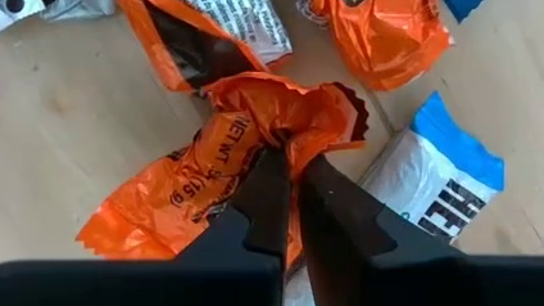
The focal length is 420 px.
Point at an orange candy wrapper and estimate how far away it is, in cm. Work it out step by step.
Position in the image: (145, 223)
Endpoints: (77, 240), (338, 84)
Size in pixels = √((338 − 77)² + (240 − 84)²) = 304 px
Real size ≈ 7.4 cm
Distance from the camera = focal length × real size / size in pixels = 420 × 7.4 / 304 = 10.2 cm
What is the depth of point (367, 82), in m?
0.109
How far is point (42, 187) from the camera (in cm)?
12.5
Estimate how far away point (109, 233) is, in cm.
10.4
